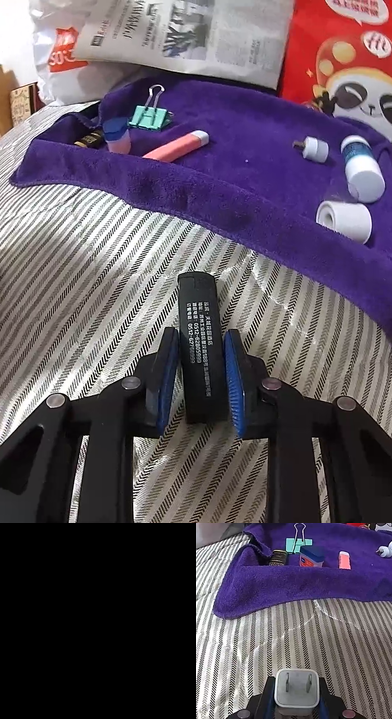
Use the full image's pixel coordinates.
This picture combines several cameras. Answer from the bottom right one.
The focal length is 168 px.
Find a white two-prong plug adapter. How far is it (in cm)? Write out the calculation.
Pixel: (297, 691)
Edges: (274, 692), (319, 692)
Apparent size = 319 − 274 = 45 px
Physical size ≈ 2.7 cm
Depth = focal length × physical size / apparent size = 168 × 2.7 / 45 = 10.1 cm
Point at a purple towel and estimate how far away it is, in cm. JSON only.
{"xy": [326, 581], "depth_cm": 16.8}
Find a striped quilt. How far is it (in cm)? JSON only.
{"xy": [250, 647], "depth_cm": 14.6}
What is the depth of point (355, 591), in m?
0.178
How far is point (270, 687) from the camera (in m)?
0.102
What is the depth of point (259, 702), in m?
0.089
